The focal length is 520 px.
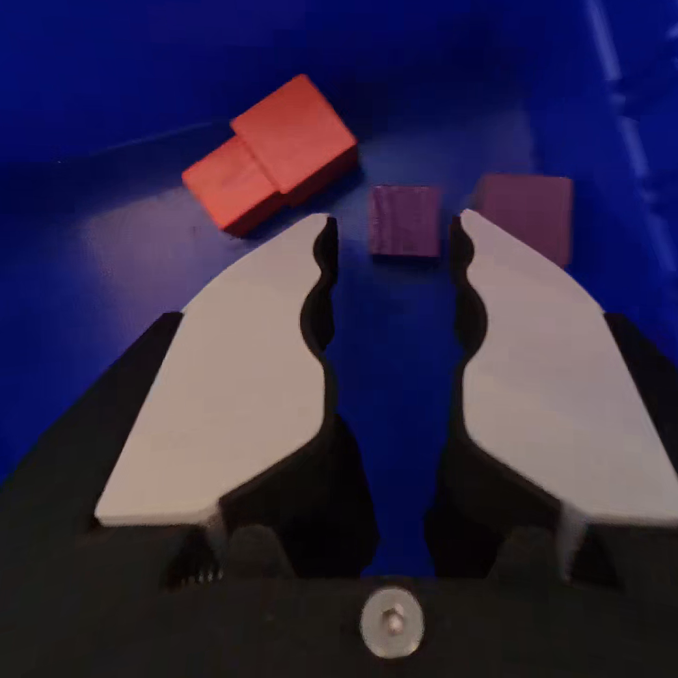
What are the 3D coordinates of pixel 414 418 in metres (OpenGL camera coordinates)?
(0.025, -0.023, -0.167)

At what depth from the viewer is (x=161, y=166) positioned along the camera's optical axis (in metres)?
0.170

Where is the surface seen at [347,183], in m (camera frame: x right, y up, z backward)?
(0.004, 0.051, -0.163)

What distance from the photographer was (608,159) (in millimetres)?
118

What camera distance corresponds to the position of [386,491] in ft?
0.560

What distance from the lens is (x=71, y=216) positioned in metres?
0.174

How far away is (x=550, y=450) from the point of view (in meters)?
0.069

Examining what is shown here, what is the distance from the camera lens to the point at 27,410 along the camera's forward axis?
179 millimetres

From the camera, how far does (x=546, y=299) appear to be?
9.2cm

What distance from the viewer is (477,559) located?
16.6 cm

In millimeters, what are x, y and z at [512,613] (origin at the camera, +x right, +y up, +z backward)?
(17, -25, -52)

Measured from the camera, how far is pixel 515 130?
15.6 centimetres
